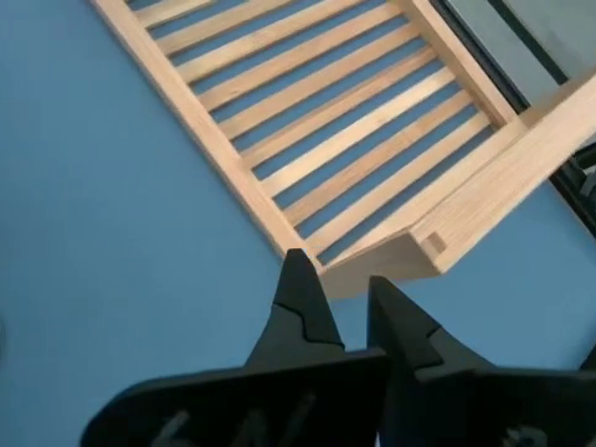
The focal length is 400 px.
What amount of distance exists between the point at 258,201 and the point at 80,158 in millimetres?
121

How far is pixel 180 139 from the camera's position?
29.5 cm

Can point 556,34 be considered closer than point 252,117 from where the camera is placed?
No

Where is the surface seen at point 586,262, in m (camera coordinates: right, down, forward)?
(0.254, 0.034, 0.334)

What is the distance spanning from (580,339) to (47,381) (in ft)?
1.244

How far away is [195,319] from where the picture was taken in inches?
10.28

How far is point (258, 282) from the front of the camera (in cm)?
27.6

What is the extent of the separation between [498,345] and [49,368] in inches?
11.79

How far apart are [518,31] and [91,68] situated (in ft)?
5.328

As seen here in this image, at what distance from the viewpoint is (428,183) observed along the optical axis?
1.043 ft

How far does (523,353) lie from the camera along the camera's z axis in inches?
11.67

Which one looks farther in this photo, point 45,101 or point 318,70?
point 318,70

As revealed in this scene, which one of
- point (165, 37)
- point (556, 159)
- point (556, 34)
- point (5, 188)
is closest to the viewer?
point (556, 159)

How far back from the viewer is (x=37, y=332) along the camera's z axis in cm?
24.3

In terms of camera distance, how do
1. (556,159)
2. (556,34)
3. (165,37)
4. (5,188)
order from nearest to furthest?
(556,159) < (5,188) < (165,37) < (556,34)

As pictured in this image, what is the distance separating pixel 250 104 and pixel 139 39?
86mm

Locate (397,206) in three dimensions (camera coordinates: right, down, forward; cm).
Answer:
(7.8, -1.3, 30.8)

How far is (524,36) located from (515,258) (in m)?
1.497

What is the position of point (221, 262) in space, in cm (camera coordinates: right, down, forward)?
(-5.1, 2.6, 27.5)

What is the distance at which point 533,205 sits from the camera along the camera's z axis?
0.340 m

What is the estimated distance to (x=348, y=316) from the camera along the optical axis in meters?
0.277

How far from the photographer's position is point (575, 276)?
0.327 metres

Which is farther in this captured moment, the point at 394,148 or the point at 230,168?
the point at 394,148
